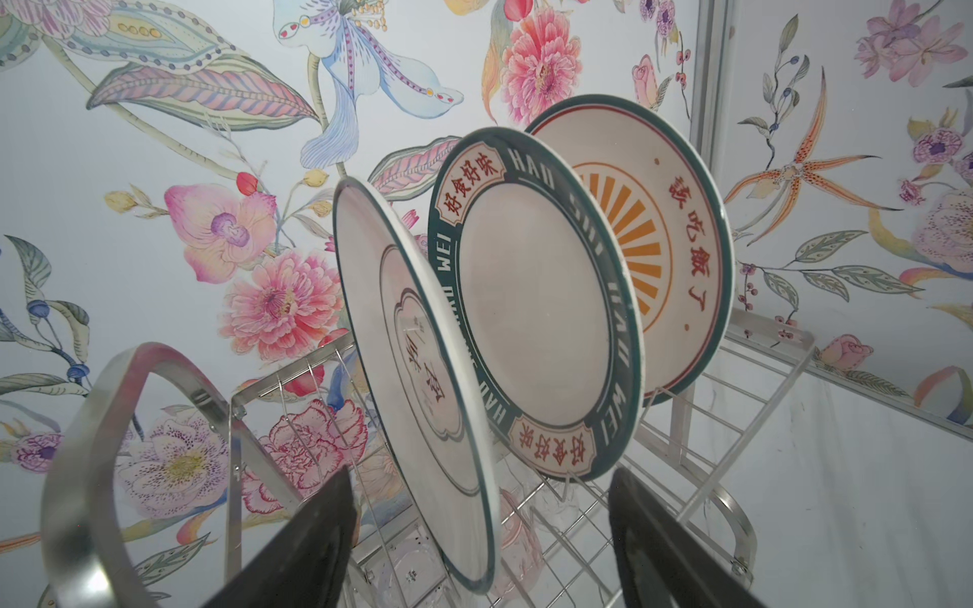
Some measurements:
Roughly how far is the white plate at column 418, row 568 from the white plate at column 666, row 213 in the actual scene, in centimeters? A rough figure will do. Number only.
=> 35
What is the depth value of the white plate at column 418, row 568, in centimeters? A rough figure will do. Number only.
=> 32
